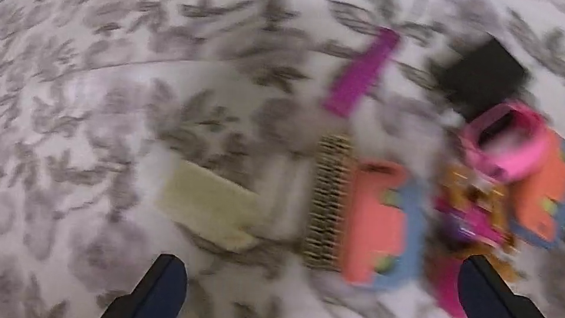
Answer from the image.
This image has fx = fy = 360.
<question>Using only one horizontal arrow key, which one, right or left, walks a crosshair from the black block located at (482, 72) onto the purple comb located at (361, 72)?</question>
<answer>left</answer>
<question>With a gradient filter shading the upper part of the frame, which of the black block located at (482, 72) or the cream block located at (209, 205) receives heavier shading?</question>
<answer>the black block</answer>
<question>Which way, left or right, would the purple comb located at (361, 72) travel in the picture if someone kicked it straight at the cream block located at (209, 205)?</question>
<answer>left</answer>
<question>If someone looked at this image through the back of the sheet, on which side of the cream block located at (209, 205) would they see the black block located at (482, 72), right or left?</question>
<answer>left</answer>
